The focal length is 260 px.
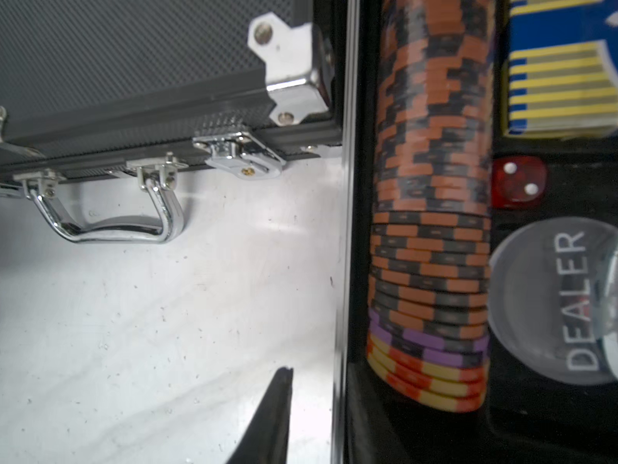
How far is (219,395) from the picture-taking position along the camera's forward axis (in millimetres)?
149

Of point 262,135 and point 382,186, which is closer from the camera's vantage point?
point 382,186

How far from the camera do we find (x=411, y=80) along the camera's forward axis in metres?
0.08

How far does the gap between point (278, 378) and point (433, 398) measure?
46 mm

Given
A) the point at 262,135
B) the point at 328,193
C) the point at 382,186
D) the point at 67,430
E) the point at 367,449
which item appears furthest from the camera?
the point at 67,430

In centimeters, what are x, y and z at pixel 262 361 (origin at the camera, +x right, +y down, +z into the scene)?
(-2.5, 6.4, 14.1)

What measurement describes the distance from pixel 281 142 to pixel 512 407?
14.2 centimetres

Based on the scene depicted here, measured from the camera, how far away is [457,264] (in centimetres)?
7.3

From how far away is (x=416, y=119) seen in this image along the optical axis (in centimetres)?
7.9

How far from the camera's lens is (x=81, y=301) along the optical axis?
0.635ft

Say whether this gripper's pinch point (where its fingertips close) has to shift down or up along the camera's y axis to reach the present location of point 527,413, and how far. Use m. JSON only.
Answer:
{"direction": "down", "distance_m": 0.019}

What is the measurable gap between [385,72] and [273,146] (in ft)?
0.18

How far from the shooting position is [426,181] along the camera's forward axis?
77mm

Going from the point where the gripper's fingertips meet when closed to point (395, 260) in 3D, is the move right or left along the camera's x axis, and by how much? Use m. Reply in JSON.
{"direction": "right", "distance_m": 0.022}

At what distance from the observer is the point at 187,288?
16.2 cm

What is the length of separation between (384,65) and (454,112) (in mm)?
30

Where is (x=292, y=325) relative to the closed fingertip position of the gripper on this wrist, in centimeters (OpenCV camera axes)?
(-1.4, -0.5, 4.2)

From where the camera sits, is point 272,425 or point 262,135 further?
point 262,135

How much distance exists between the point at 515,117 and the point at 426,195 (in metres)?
0.04

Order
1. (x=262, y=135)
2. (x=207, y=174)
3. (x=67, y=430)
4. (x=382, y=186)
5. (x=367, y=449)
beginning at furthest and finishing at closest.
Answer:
(x=67, y=430) > (x=207, y=174) > (x=262, y=135) > (x=382, y=186) > (x=367, y=449)

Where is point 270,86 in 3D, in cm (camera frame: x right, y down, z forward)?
(-1.2, -4.3, 8.2)

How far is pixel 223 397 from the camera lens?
0.15 meters

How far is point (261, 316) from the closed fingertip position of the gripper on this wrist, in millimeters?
58

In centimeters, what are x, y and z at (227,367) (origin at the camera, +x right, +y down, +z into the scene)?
(-4.5, 7.0, 14.9)

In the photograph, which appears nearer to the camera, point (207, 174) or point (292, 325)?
point (292, 325)

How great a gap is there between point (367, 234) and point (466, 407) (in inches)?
2.29

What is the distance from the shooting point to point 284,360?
0.450 feet
